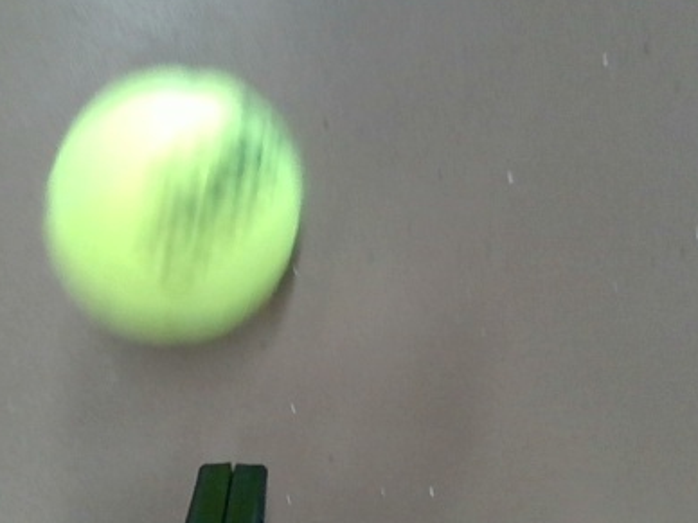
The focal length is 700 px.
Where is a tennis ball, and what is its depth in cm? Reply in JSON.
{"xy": [173, 200], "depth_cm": 20.2}
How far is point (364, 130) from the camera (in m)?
0.236
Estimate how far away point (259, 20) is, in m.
0.233
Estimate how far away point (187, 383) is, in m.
0.226
